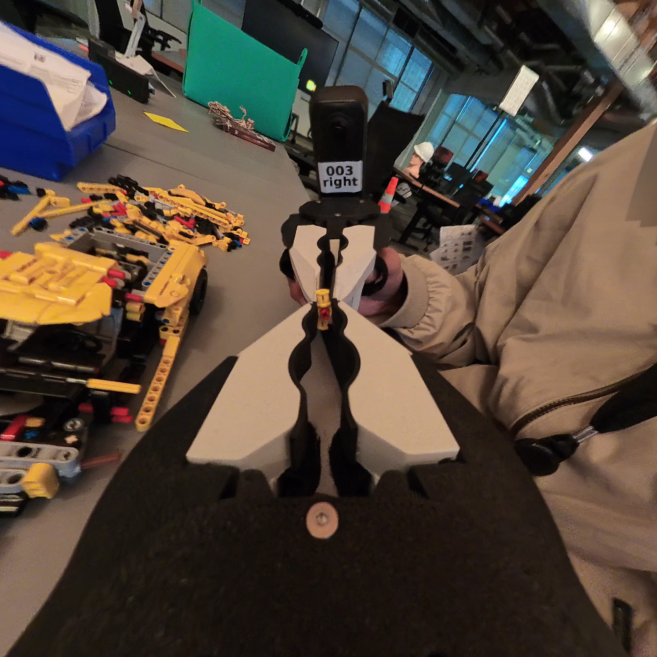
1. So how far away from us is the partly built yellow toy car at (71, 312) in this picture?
Depth: 5.6 inches.
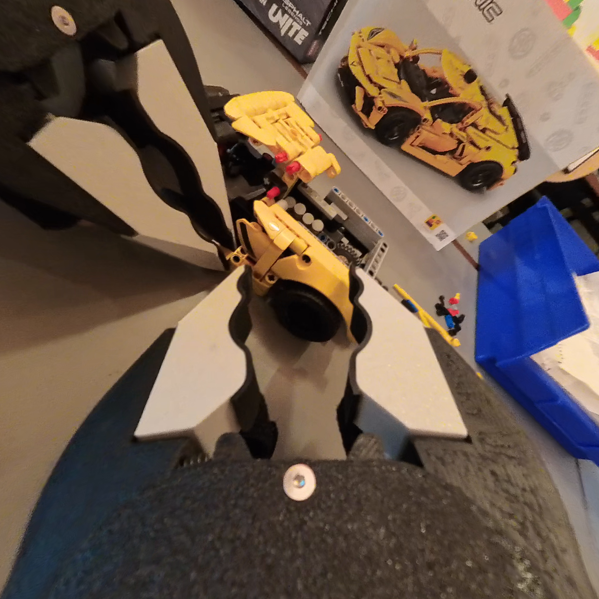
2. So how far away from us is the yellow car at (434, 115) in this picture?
Depth: 11.1 inches.
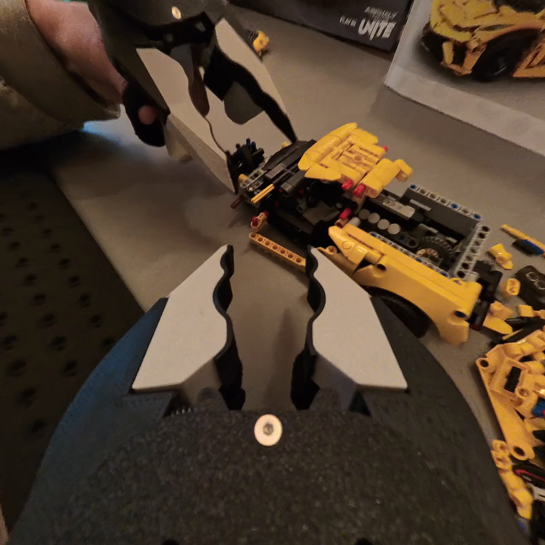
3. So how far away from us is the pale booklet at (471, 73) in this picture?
Depth: 10.2 inches.
